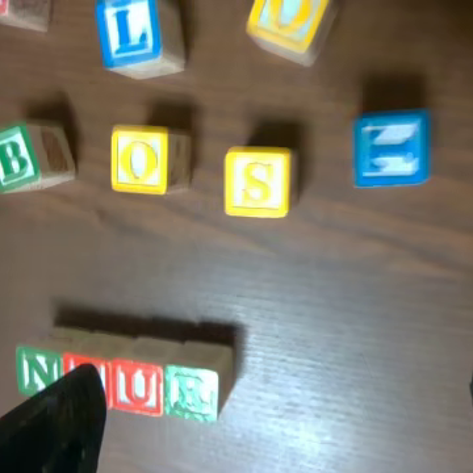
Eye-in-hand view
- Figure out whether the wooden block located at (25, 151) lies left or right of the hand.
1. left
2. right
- 1
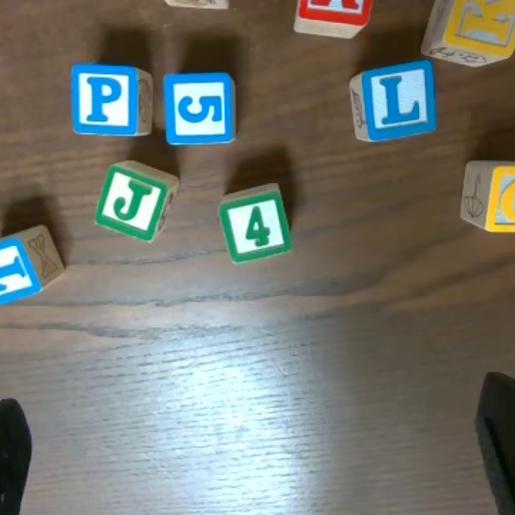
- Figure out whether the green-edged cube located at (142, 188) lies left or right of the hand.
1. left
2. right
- 1
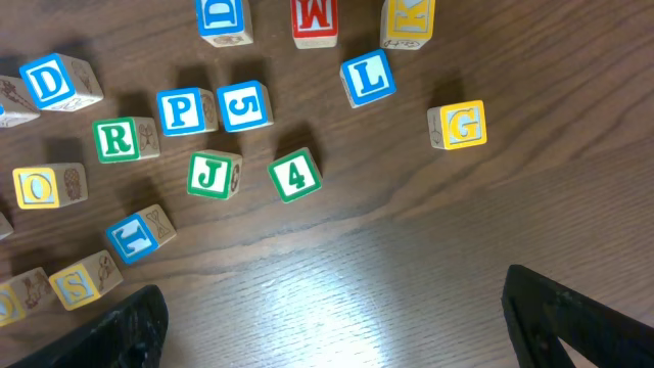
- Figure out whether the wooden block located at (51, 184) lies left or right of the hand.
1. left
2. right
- 1
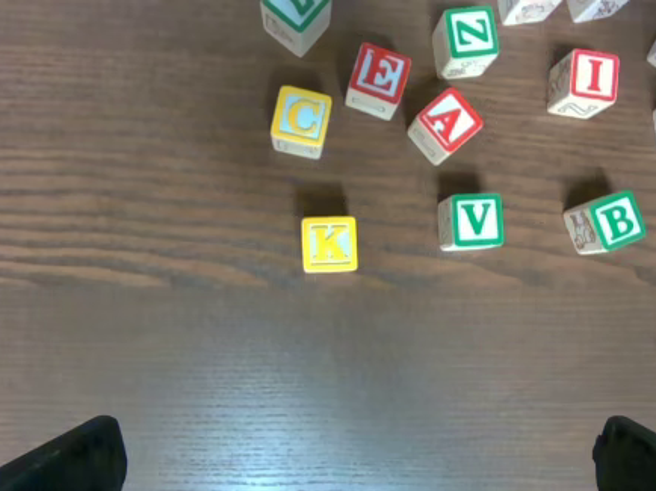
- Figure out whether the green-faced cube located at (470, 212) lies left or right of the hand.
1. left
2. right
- 2
